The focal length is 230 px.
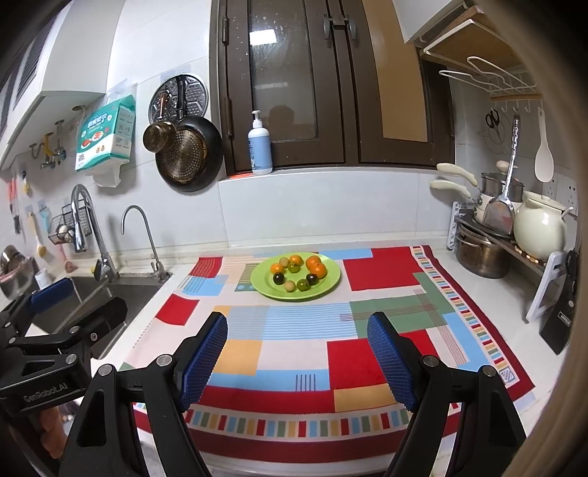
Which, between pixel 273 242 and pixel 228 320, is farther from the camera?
pixel 273 242

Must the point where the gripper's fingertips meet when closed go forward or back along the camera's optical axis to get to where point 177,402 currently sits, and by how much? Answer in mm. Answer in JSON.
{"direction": "back", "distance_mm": 73}

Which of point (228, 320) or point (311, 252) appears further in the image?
point (311, 252)

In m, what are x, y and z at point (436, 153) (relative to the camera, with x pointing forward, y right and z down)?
(0.585, 0.453, -0.324)

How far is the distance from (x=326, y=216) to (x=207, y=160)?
0.360 meters

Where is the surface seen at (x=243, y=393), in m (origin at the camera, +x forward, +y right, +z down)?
(0.275, -0.077, 0.203)

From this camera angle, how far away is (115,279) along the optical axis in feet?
2.102

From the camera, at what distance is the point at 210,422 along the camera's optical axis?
0.224m

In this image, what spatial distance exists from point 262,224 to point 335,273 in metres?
0.256

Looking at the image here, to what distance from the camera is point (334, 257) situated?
63.4cm

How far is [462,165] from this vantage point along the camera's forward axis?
0.555 metres

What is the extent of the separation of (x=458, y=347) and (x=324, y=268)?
0.345 metres

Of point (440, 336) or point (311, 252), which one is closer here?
point (440, 336)

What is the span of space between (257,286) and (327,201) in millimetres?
298

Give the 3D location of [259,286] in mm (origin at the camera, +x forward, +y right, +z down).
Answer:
(506, -86, 78)

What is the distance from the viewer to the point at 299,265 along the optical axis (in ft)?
1.958

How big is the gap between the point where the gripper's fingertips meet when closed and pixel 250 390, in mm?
232

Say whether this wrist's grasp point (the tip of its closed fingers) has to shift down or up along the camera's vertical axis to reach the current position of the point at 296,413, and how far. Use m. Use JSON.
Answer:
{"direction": "down", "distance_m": 0.175}

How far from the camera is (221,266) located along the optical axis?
25.21 inches

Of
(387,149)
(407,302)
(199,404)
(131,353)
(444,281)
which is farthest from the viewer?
(387,149)

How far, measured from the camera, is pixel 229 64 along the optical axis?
490mm

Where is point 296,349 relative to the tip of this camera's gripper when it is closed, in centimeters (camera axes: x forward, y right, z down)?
(22.3, -0.3, 12.5)

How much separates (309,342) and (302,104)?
2.054ft

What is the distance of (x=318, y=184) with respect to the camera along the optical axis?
59.0cm

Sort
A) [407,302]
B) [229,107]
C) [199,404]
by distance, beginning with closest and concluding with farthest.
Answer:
1. [199,404]
2. [407,302]
3. [229,107]

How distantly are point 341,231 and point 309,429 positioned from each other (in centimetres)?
52.3

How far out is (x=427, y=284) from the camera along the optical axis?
0.477m
